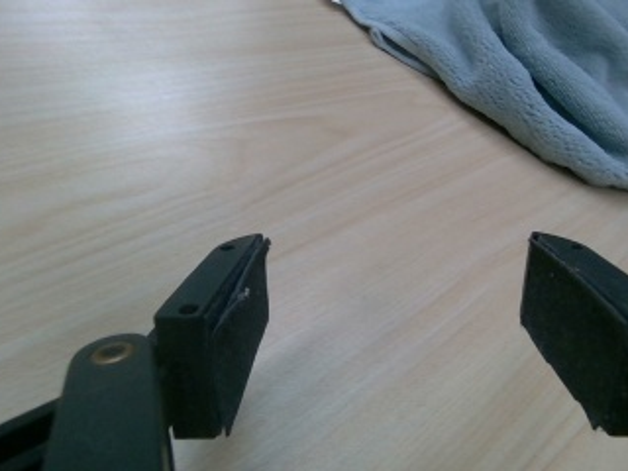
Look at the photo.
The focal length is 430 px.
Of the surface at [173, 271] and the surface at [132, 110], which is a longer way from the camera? surface at [132, 110]
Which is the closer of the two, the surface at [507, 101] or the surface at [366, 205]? surface at [366, 205]
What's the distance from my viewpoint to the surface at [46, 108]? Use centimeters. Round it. 18
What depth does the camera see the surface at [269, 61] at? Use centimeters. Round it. 25
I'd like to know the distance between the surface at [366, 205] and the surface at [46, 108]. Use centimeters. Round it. 14
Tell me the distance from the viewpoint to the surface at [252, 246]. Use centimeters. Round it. 9
